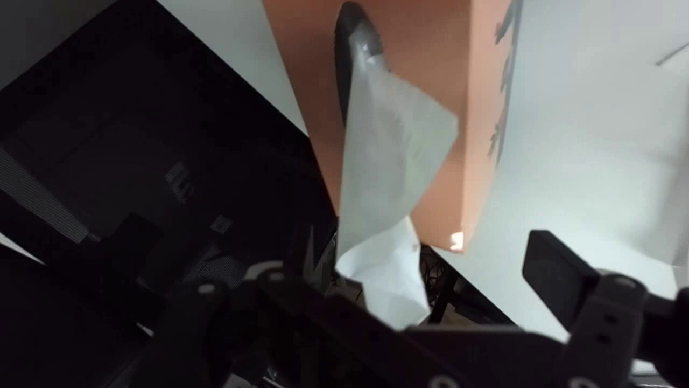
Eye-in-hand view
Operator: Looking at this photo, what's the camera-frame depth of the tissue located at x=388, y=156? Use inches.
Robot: The tissue located at x=388, y=156 sits about 7 inches away.
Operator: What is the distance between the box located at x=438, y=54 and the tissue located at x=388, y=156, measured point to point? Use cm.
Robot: That's roughly 6 centimetres.
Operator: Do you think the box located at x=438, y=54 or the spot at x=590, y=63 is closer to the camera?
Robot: the box located at x=438, y=54
